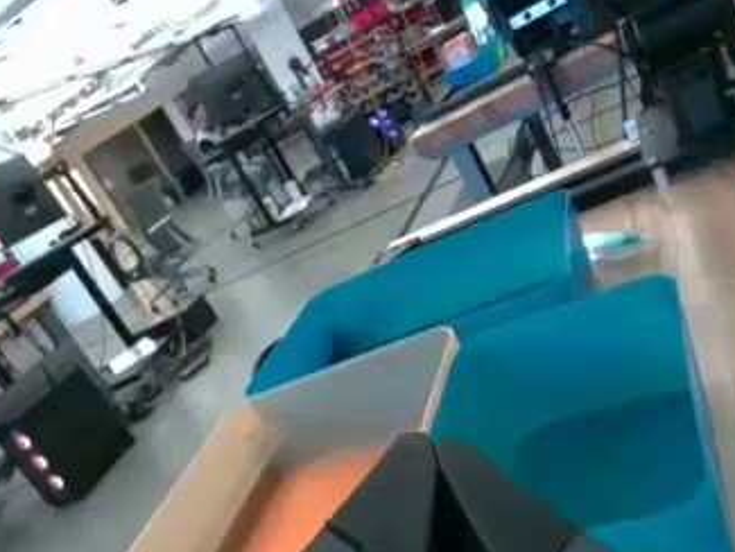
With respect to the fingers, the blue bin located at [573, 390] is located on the right.
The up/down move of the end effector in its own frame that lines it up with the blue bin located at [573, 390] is 4.3 inches down.
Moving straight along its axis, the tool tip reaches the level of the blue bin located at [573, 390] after 11.5 inches.
